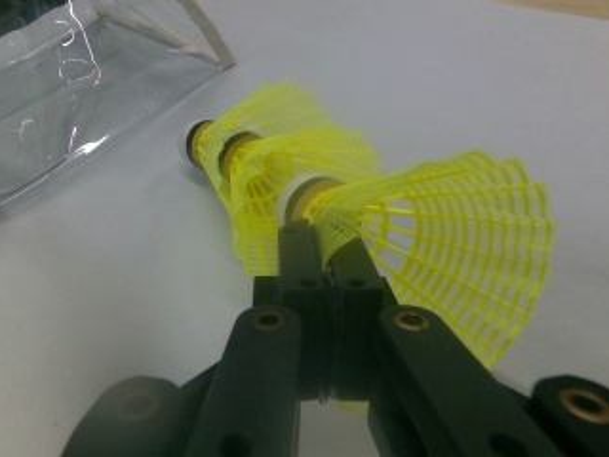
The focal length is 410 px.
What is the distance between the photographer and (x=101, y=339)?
16.6 cm

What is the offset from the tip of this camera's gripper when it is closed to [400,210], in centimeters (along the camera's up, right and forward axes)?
(1.5, 3.3, 3.7)

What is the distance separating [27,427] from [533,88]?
285mm

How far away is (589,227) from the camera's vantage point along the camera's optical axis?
0.560 feet

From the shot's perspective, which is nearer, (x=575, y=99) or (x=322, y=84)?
(x=575, y=99)

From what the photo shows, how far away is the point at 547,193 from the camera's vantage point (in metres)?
0.183

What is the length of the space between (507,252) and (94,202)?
202 millimetres

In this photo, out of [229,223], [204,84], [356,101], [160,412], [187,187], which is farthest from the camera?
[204,84]

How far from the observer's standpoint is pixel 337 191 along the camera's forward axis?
128 mm

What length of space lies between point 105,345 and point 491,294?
14.6cm

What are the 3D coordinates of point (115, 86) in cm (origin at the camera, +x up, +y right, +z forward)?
(10.7, -14.3, 30.1)

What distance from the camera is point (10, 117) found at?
11.64 inches

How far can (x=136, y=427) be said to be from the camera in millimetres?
51

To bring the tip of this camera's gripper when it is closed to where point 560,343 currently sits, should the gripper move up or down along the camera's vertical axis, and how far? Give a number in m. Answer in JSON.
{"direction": "down", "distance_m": 0.030}

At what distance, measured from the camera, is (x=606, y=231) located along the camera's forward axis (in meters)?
0.168

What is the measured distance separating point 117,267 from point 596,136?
23.4 cm

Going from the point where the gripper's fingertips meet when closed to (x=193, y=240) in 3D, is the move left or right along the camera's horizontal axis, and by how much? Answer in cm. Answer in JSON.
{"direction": "left", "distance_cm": 5.5}

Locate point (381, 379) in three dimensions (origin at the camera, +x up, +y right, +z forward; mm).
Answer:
(-27, 14, 76)

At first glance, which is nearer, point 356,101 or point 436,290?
point 436,290

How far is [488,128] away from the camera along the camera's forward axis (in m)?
0.215

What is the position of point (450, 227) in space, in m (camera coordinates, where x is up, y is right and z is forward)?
(0.000, 0.047, 0.139)

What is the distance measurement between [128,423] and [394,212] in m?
0.113

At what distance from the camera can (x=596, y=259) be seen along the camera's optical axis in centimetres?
16.1

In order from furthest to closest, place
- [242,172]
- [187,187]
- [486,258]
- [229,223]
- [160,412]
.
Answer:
[187,187], [229,223], [242,172], [486,258], [160,412]

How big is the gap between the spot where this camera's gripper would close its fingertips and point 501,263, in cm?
6.1

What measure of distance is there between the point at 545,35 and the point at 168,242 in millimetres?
255

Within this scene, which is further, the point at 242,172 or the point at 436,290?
the point at 242,172
